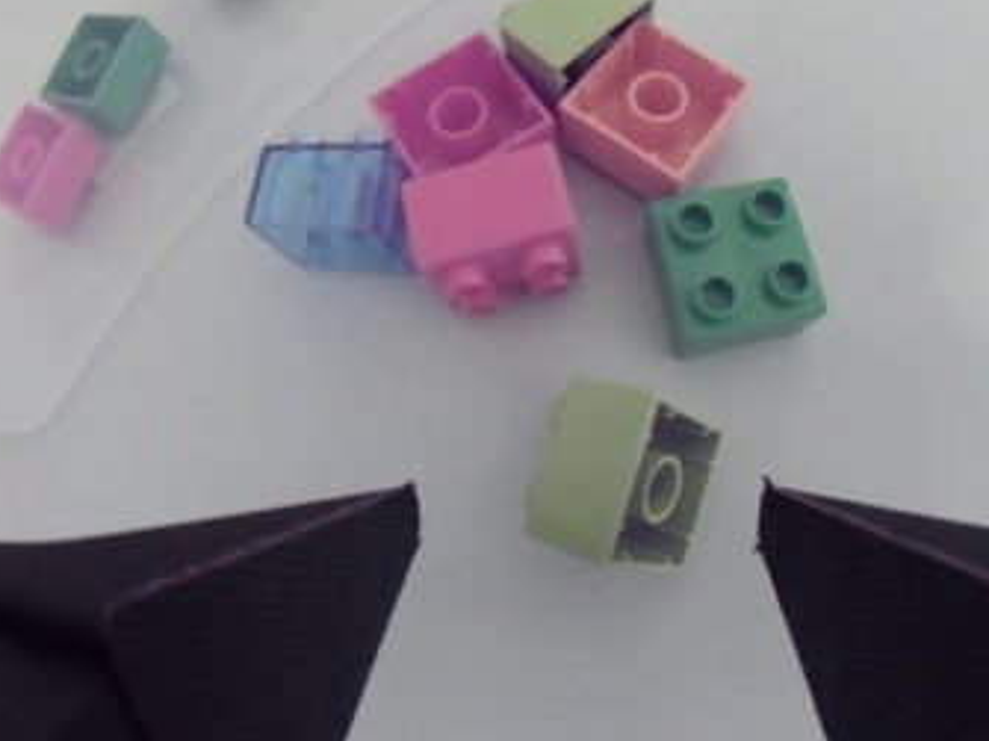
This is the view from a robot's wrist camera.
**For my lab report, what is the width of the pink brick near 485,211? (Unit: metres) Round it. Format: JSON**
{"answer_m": 0.03}

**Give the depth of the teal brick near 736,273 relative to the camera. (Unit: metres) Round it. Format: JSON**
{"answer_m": 0.14}

